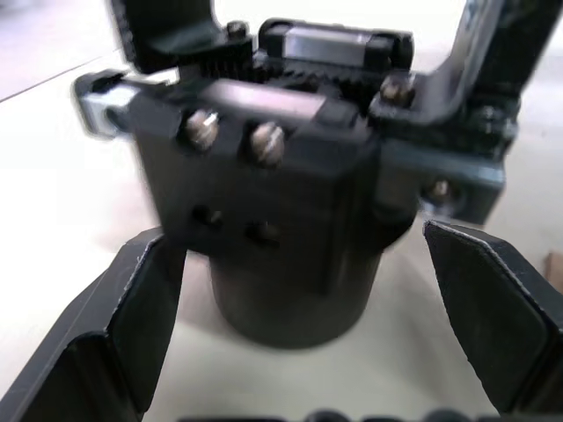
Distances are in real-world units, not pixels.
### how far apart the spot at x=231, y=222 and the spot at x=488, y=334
approx 2.2 in

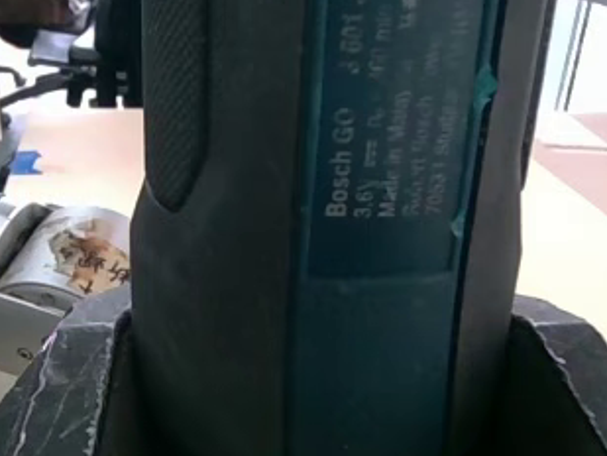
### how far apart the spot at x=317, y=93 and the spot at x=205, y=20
approx 0.4 in

